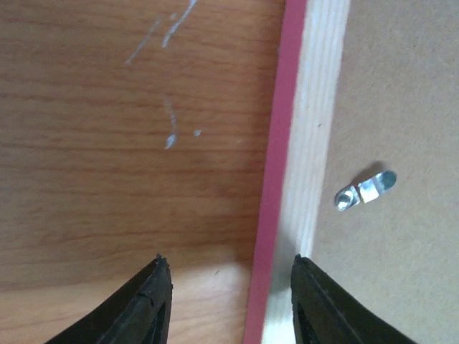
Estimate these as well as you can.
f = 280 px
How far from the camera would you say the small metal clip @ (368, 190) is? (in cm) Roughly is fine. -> I'd estimate 11 cm.
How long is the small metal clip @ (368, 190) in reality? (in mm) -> around 27 mm
